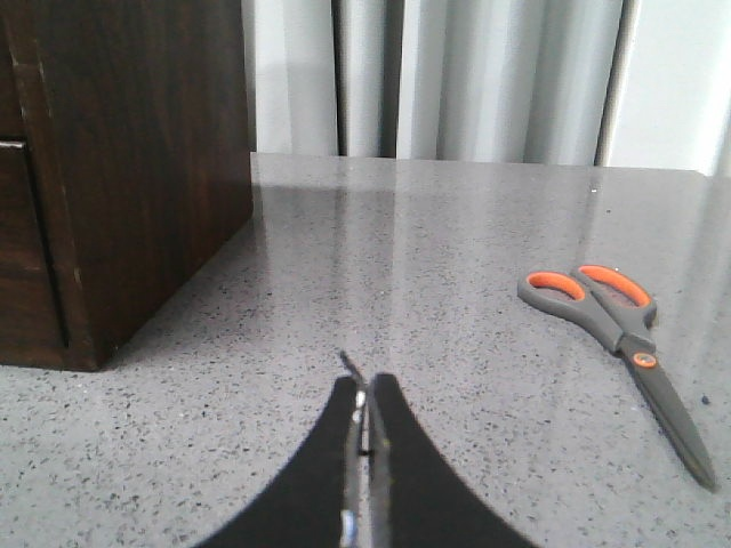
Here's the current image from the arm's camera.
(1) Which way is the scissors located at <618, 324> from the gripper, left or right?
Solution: right
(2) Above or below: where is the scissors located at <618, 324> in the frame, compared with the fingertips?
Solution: above
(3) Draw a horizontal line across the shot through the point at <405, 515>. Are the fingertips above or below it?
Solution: above
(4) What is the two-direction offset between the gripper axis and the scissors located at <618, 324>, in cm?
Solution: right 14.4 and down 7.6
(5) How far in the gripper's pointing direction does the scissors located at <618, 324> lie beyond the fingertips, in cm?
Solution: 18.8
